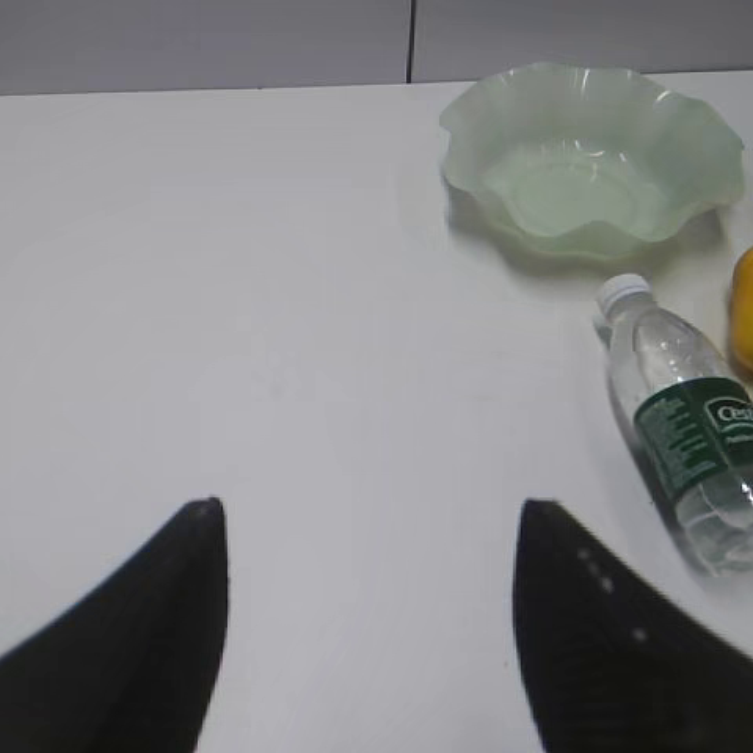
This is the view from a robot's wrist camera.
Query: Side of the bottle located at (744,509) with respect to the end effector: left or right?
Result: right
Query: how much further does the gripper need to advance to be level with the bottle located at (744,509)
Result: roughly 199 millimeters
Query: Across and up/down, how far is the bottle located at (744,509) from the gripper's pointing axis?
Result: 172 millimeters to the right, 119 millimeters down
